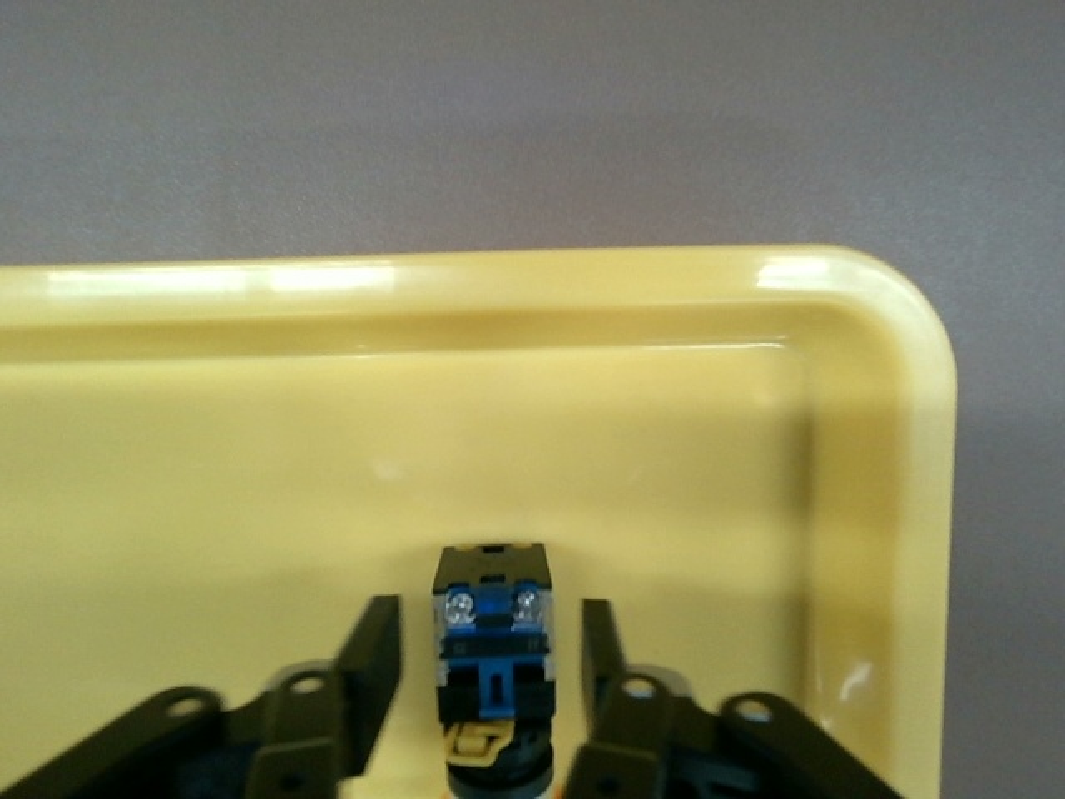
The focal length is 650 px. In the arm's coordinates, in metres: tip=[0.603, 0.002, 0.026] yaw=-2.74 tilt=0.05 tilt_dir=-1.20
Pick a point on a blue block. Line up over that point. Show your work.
Blue block: at (490, 658)
Where the gripper would land: (494, 636)
Offset right in the image ≈ 0.000 m
Offset up in the image ≈ -0.002 m
Image right, in the arm's axes = (cos(yaw), sin(yaw)) = (cos(-2.74), sin(-2.74)) = (-0.920, -0.391)
Image up, in the arm's axes = (-sin(yaw), cos(yaw)) = (0.391, -0.920)
Move = offset right × image right + offset up × image up = 0.000 × (-0.920, -0.391) + (-0.002) × (0.391, -0.920) = (-0.001, 0.002) m
Target = tip + move = (0.603, 0.002) + (-0.001, 0.002) = (0.602, 0.004) m
Distance to move = √((-0.001)² + 0.002²) = 0.002 m
Lined up before moving (within 0.02 m)? 0.002 < 0.02, so yes
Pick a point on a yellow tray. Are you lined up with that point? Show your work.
Yellow tray: at (200, 500)
Where the gripper would land: (494, 636)
Offset right in the image ≈ -0.086 m
Offset up in the image ≈ 0.031 m
Image right, in the arm's axes = (cos(yaw), sin(yaw)) = (cos(-2.74), sin(-2.74)) = (-0.920, -0.391)
Image up, in the arm's axes = (-sin(yaw), cos(yaw)) = (0.391, -0.920)
Move = offset right × image right + offset up × image up = -0.086 × (-0.920, -0.391) + 0.031 × (0.391, -0.920) = (0.091, 0.005) m
Target = tip + move = (0.603, 0.002) + (0.091, 0.005) = (0.694, 0.007) m
Distance to move = √(0.091² + 0.005²) = 0.091 m
Lined up (within 0.02 m)? 0.091 ≥ 0.02, so no
